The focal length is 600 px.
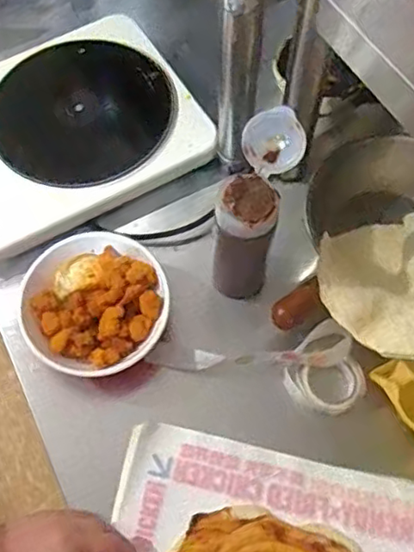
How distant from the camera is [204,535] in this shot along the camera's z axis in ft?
1.74

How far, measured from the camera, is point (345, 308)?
547mm

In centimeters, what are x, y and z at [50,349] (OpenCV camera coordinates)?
(-14.7, 6.7, 55.6)

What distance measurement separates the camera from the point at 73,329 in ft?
1.86

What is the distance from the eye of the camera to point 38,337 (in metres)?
0.56

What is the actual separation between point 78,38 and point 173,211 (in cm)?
25.2

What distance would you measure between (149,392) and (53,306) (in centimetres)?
13.1

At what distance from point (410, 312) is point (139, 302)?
0.787 ft

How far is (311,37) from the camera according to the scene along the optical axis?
49.2 centimetres

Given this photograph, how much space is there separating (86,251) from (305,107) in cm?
25.4

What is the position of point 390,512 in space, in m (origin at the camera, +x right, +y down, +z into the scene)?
(0.150, 0.195, 0.541)

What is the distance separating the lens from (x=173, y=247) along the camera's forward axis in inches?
25.53

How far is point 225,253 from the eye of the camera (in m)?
0.60

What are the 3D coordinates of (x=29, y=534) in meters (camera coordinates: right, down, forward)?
(-0.140, 0.199, 0.474)

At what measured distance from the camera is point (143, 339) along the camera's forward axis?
0.57m

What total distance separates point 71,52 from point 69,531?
0.53m

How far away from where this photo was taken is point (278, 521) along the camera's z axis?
20.98 inches
